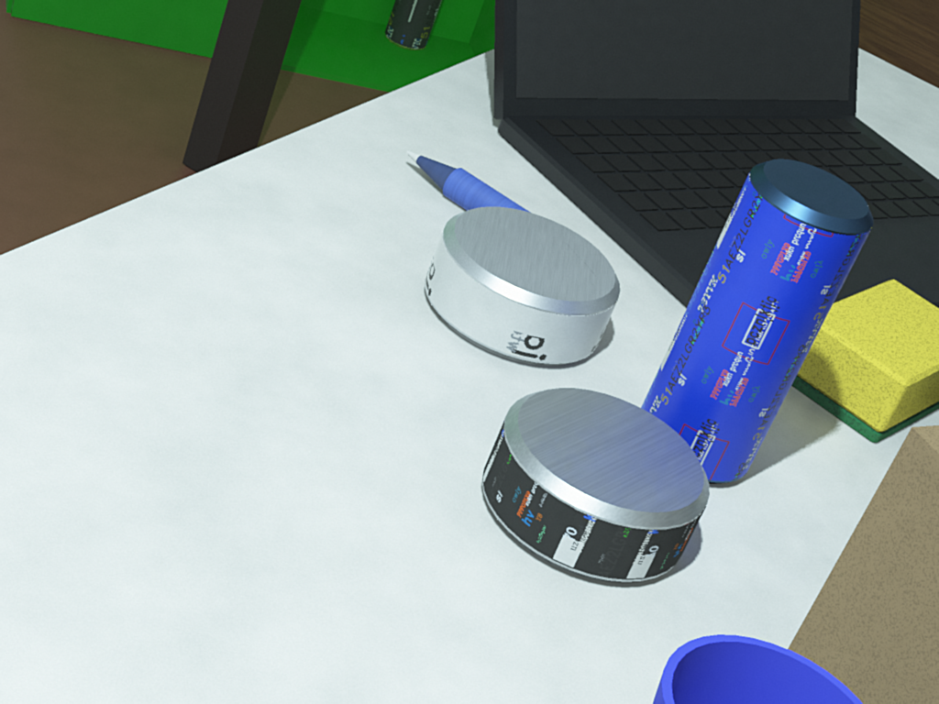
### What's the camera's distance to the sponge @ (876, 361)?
Looks like 33.3 in.

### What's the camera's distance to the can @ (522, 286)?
Around 31.3 in.

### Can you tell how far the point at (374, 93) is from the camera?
103.0 in.

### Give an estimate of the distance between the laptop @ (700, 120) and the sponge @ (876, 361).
I get 11.3 in.

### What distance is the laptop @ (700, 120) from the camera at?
I'd say 42.9 in.

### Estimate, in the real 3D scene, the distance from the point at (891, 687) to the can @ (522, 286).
~9.9 in

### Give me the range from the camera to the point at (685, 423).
Depth: 30.0 in.

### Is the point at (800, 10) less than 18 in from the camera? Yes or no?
no

